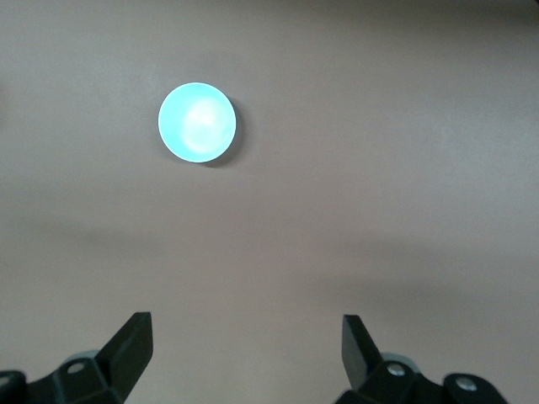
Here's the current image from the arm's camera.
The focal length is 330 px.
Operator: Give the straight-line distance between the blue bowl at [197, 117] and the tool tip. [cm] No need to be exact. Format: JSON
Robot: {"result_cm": 43}
